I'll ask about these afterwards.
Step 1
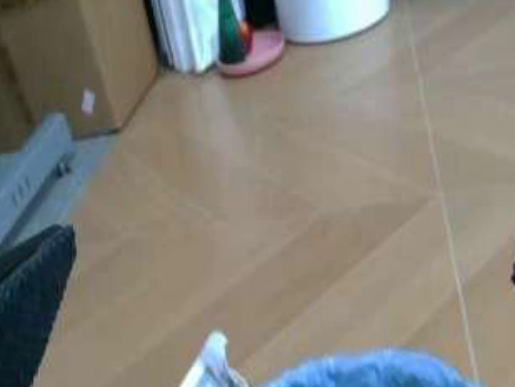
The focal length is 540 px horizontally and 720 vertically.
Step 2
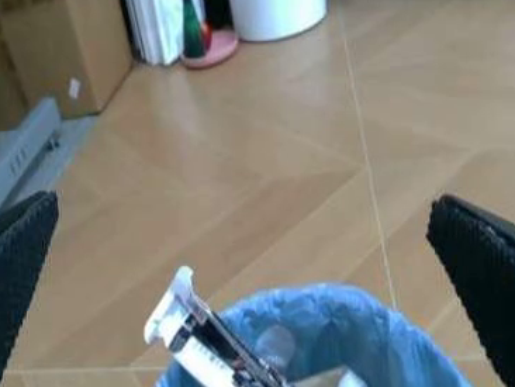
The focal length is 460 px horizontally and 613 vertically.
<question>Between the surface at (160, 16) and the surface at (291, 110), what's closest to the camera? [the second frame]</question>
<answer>The surface at (291, 110)</answer>
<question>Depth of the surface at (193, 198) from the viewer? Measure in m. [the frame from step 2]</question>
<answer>1.00m</answer>
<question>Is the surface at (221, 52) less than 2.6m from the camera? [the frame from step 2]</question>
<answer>Yes</answer>
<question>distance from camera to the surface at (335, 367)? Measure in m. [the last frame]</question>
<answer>0.38m</answer>
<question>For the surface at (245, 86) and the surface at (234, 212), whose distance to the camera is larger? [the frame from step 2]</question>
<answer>The surface at (245, 86)</answer>
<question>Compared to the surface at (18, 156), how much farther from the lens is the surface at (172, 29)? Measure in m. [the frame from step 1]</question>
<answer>0.41m</answer>
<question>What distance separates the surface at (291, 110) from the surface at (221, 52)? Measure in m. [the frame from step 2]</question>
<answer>0.44m</answer>
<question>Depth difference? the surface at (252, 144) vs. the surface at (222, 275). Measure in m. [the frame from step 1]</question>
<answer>0.33m</answer>
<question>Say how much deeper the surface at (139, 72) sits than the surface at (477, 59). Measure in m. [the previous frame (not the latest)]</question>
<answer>0.34m</answer>
